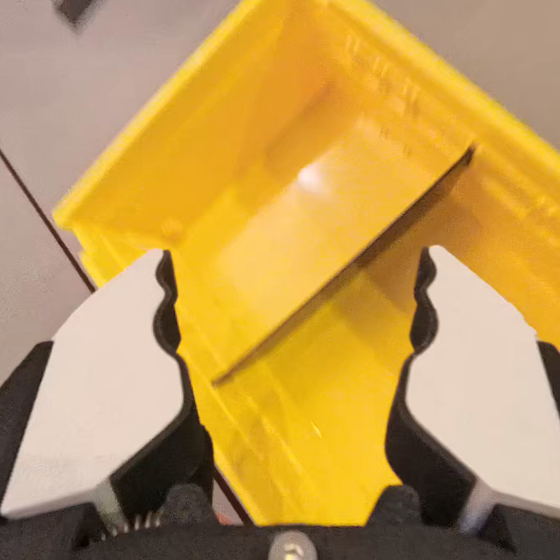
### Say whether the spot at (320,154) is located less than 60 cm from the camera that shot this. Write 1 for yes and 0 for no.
1

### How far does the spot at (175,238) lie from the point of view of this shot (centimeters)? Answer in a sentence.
The camera sees the spot at (175,238) at a depth of 34.0 cm.

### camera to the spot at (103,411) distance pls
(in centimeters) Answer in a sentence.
In camera coordinates, the spot at (103,411) has a depth of 7.3 cm.

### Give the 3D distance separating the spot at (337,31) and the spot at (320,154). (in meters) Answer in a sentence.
As the crow flies, the spot at (337,31) to the spot at (320,154) is 0.087 m.

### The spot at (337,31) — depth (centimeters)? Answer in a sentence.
Relative to the camera, the spot at (337,31) sits at a depth of 23.7 cm.

